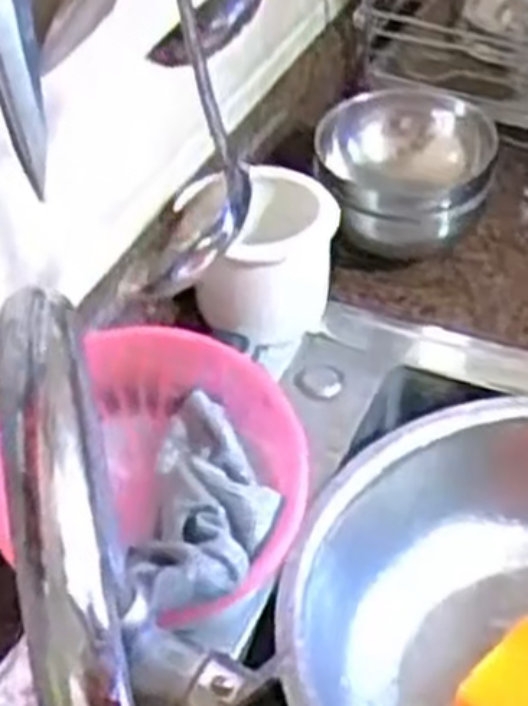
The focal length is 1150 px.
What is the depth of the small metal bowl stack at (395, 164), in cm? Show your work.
Edges: (314, 164), (497, 164)
True span ≈ 14.3 cm
Span in the image = 497 − 314 = 183 px
Distance from the camera = focal length × true span / span in the image = 1150 × 14.3 / 183 = 89.9 cm
